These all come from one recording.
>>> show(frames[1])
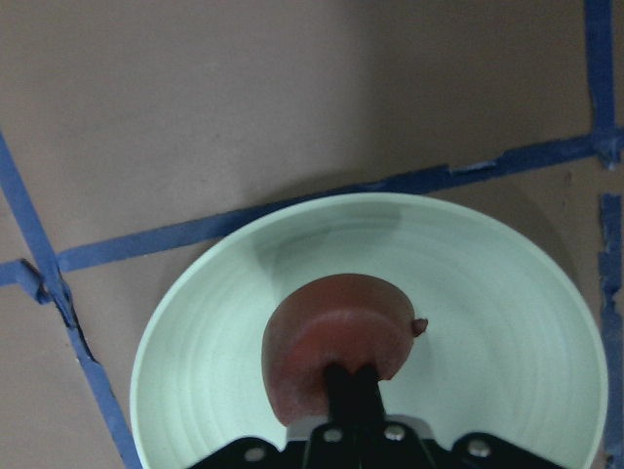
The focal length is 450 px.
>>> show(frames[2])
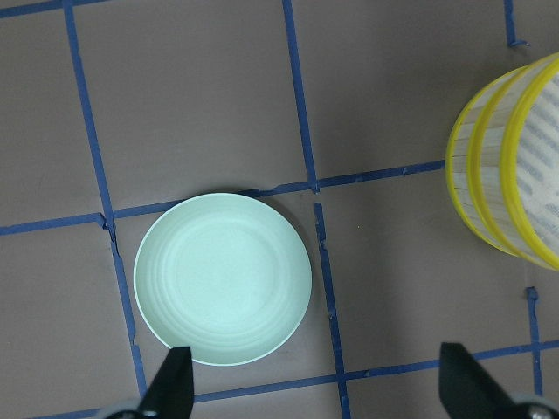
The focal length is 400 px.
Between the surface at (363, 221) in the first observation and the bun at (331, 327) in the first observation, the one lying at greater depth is the surface at (363, 221) in the first observation.
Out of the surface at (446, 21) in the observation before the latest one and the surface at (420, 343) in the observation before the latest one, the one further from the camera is the surface at (420, 343) in the observation before the latest one.
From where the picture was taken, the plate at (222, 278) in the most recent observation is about 48.7 cm away.
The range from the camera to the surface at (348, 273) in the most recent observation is 49.2 cm.
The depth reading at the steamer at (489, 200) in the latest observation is 39.0 cm.
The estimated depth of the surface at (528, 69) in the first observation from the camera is 17.4 cm.
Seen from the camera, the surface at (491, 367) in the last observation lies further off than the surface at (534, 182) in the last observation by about 12.1 cm.
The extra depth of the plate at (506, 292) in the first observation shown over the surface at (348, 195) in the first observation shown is 2.6 cm.
